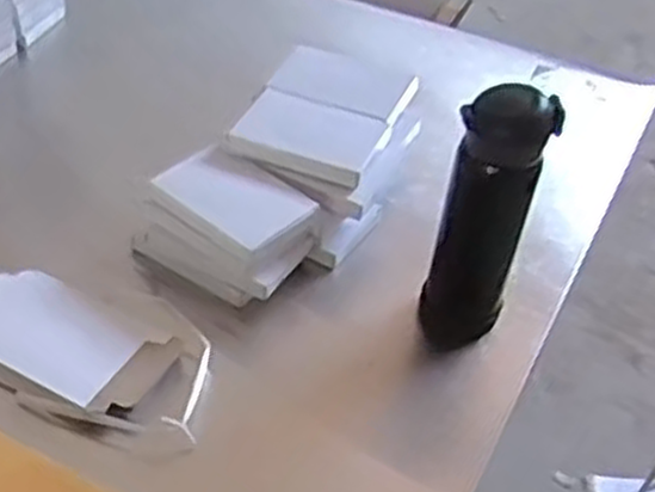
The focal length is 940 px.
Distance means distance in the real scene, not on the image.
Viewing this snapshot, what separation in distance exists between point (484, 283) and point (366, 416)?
6.07 inches

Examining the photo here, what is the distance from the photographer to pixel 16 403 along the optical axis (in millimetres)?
721

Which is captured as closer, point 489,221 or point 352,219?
point 489,221

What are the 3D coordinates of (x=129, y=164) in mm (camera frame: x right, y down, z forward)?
(-250, -102, 1175)

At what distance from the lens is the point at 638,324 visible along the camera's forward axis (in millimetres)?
1534

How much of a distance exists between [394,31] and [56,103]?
1.415 ft

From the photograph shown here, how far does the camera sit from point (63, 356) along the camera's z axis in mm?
748

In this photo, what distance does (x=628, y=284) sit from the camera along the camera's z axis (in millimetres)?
1611

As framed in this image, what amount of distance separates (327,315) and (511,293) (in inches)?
6.51

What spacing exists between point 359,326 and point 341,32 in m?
0.52

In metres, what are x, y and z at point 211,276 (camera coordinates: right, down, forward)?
(-0.103, 0.027, 0.823)

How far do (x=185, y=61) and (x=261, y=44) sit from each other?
0.354 ft

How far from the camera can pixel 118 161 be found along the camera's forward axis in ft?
3.84

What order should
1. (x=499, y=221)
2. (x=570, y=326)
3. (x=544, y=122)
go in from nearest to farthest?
(x=544, y=122) < (x=499, y=221) < (x=570, y=326)

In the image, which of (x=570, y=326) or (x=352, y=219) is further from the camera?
(x=570, y=326)

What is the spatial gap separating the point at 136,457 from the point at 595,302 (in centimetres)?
103.4

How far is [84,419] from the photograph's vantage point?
0.70m

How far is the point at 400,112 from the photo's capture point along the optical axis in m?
0.94

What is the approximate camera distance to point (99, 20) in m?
1.15

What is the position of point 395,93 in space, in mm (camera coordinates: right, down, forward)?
(63, -146, 948)

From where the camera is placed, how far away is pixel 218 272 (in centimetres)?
81.6

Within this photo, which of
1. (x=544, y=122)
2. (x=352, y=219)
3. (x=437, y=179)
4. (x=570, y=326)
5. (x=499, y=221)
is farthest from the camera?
(x=570, y=326)

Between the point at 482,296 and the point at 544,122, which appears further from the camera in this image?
the point at 482,296
